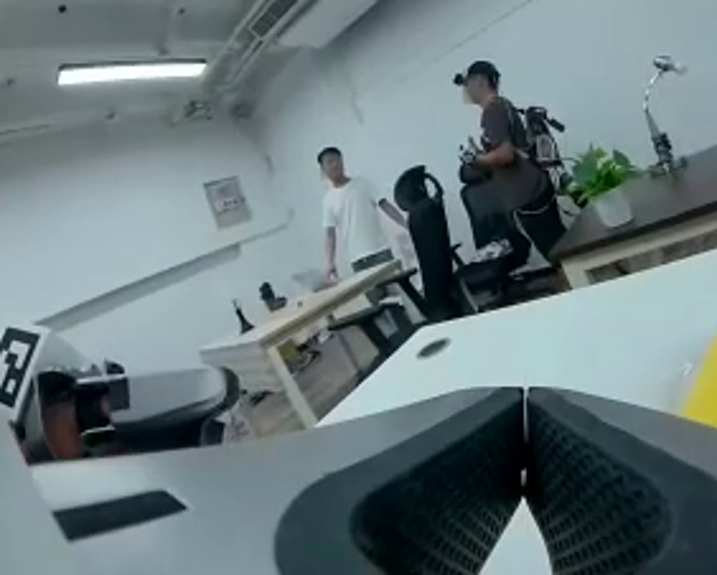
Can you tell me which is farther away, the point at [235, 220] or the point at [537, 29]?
the point at [235, 220]
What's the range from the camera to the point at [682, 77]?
approx. 1.71m
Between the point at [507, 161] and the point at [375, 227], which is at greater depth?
the point at [375, 227]
